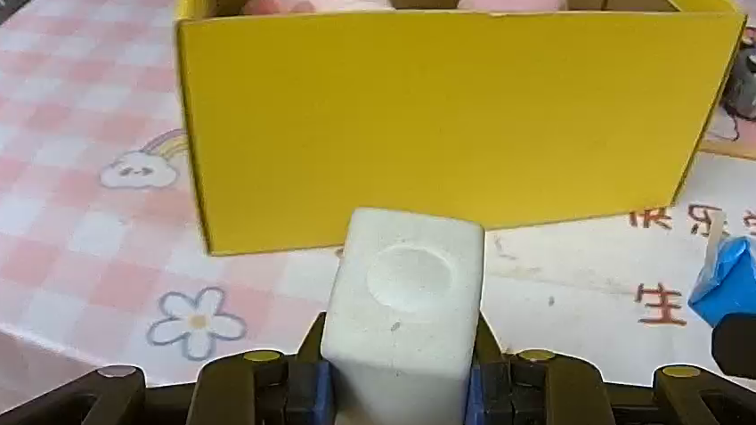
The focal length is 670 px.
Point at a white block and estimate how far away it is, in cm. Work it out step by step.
Position in the image: (407, 336)
Edge pixels: (323, 331), (472, 352)
Apparent size = √((472 − 323)² + (352 − 331)²) = 150 px
Actual size ≈ 2.6 cm
Depth = focal length × actual size ÷ apparent size = 670 × 2.6 ÷ 150 = 11.6 cm
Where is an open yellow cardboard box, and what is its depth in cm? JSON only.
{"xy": [447, 122], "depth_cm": 26.2}
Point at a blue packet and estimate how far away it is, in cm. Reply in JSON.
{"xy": [750, 287], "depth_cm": 17.6}
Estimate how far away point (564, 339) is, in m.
0.266
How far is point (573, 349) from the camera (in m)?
0.262
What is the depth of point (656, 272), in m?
0.299
